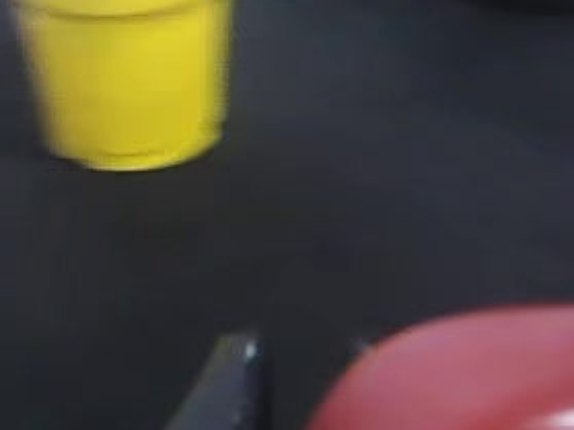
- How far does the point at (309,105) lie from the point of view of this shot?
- 312 mm
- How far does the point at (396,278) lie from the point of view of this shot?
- 245 mm
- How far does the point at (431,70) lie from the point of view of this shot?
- 330 mm
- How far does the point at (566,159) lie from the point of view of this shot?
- 287 mm
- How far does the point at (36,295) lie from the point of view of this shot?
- 240 mm
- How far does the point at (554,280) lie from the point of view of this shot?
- 244 mm
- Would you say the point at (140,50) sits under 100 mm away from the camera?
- no
